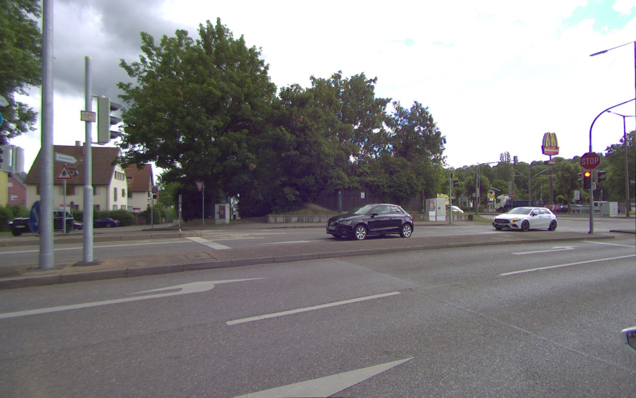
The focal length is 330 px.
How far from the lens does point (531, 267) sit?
7417 millimetres

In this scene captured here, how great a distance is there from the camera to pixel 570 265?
7663 mm

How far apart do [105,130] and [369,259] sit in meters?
6.38

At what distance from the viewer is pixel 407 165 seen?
87.4ft

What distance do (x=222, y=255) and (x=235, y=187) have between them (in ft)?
159

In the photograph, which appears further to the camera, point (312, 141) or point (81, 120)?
point (312, 141)

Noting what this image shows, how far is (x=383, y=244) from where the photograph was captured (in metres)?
9.66

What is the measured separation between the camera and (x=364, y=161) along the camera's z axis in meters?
24.9

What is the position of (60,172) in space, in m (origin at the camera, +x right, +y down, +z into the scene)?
(-12.40, -1.31, 15.57)

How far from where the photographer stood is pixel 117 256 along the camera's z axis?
700 centimetres

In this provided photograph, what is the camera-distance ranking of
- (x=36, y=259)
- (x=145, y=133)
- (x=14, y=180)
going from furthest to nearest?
1. (x=14, y=180)
2. (x=145, y=133)
3. (x=36, y=259)

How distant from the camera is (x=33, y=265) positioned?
20.0 feet

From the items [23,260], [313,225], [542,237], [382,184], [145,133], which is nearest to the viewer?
[23,260]

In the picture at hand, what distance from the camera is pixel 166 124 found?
23.7 meters

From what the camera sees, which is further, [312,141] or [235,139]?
[312,141]

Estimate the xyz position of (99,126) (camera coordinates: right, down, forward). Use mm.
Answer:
(-4468, -1456, 6602)

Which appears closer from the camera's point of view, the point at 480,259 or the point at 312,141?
the point at 480,259

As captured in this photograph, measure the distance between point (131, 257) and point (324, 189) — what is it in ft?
60.3

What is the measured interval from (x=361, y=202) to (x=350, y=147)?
4.49 meters

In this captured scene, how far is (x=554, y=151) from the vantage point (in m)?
64.1

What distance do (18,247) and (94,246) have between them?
1892mm

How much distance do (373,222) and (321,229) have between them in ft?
12.9

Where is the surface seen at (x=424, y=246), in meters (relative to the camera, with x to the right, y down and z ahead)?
(3.29, 1.37, 10.26)
